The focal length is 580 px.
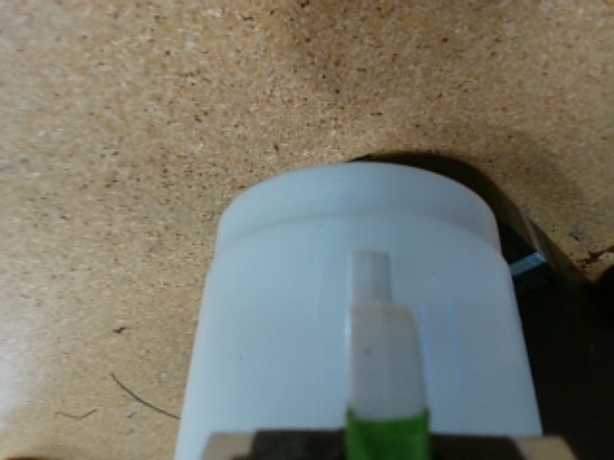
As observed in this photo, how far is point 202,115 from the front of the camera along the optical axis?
0.217m

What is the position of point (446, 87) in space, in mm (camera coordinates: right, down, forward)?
(48, -53, 218)

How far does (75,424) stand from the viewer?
0.413 m

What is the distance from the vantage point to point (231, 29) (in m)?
0.192

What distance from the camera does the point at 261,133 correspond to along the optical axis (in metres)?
0.226

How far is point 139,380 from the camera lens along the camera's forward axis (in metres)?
0.371

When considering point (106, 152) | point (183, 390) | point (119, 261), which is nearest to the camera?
point (106, 152)

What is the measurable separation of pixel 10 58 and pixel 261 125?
0.086 meters

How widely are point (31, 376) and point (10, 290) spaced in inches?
3.63

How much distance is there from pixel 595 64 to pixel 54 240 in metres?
0.232

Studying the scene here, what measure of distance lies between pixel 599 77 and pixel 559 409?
0.134 metres

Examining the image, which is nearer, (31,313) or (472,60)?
(472,60)

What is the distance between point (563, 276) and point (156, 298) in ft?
0.652

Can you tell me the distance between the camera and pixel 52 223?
0.251m

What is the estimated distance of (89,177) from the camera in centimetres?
23.4

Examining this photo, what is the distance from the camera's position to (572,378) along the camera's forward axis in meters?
0.247

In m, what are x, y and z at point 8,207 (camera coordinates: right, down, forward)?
(-0.126, -0.009, 0.242)

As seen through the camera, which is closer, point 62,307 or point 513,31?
point 513,31

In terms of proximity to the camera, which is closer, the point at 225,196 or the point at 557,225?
the point at 225,196

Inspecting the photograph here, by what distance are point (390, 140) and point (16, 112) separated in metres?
0.138

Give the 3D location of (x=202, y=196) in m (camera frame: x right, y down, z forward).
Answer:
(-0.049, -0.014, 0.249)

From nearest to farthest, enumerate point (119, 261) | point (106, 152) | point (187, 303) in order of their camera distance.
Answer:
point (106, 152) → point (119, 261) → point (187, 303)

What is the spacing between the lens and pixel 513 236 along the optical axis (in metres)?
0.243
